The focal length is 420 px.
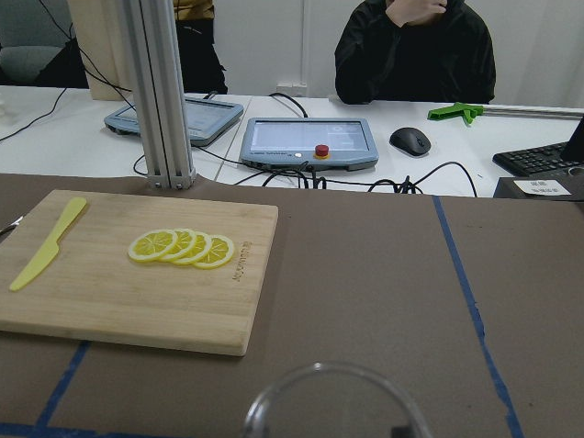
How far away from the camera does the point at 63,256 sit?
495 mm

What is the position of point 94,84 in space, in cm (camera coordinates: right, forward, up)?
(-56.3, 120.7, 38.2)

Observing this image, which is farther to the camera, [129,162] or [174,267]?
[129,162]

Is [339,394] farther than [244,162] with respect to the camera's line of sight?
No

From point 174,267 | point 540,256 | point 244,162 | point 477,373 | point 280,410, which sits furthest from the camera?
point 244,162

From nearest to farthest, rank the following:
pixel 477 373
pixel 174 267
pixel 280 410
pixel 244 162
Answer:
1. pixel 280 410
2. pixel 477 373
3. pixel 174 267
4. pixel 244 162

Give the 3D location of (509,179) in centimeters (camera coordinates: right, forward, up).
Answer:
(38.9, 76.1, 7.1)

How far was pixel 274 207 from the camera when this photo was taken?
0.586 meters

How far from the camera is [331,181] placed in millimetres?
865

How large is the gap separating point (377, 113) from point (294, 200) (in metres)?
0.657

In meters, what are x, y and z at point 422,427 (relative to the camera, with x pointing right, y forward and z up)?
(0.110, 0.355, -0.175)

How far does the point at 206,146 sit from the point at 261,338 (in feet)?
2.188

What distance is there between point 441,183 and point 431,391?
57.1 cm

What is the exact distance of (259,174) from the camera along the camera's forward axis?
889 millimetres

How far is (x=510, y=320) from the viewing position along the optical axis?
17.84 inches

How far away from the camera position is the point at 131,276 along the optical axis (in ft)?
1.542

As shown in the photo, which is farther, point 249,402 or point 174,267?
point 174,267

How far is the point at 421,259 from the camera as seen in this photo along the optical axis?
530 mm

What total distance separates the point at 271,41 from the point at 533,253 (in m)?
2.111

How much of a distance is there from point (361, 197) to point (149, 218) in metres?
0.305

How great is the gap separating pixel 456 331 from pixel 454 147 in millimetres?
676

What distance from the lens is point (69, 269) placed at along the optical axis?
0.478 m

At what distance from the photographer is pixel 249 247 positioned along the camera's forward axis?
1.689 ft
